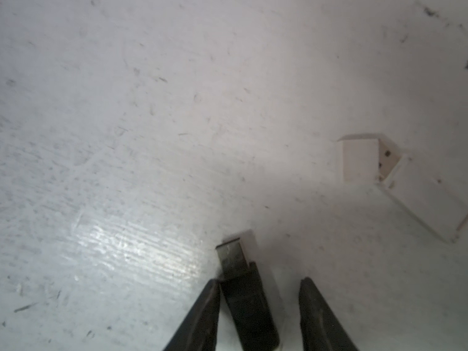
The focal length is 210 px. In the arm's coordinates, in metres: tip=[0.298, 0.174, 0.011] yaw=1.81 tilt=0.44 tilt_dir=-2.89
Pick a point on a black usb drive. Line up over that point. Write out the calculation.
Black usb drive: pixel (250, 302)
Going straight down, the gripper lands at: (260, 289)
Gap right in the picture ≈ -0.004 m
Gap up in the picture ≈ -0.005 m
Picture right, in the arm's axes = (cos(yaw), sin(yaw)) = (cos(1.81), sin(1.81)) = (-0.237, 0.972)
Picture up, in the arm's axes = (-sin(yaw), cos(yaw)) = (-0.972, -0.237)
Move = gap right * picture right + gap up * picture up = -0.004 * (-0.237, 0.972) + (-0.005) * (-0.972, -0.237) = (0.006, -0.003) m
Target = tip + move = (0.298, 0.174) + (0.006, -0.003) = (0.304, 0.171) m
Distance to move = sqrt(0.006^2 + (-0.003)^2) = 0.007 m
Already lined up (within 0.02 m)? 0.007 < 0.02, so yes
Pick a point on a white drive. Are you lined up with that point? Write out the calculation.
White drive: pixel (415, 190)
Going straight down, the gripper lands at: (260, 289)
Gap right in the picture ≈ 0.067 m
Gap up in the picture ≈ 0.043 m
Picture right, in the arm's axes = (cos(yaw), sin(yaw)) = (cos(1.81), sin(1.81)) = (-0.237, 0.972)
Picture up, in the arm's axes = (-sin(yaw), cos(yaw)) = (-0.972, -0.237)
Move = gap right * picture right + gap up * picture up = 0.067 * (-0.237, 0.972) + 0.043 * (-0.972, -0.237) = (-0.058, 0.055) m
Target = tip + move = (0.298, 0.174) + (-0.058, 0.055) = (0.240, 0.229) m
Distance to move = sqrt((-0.058)^2 + 0.055^2) = 0.080 m
Lined up (within 0.02 m)? 0.080 >= 0.02, so no
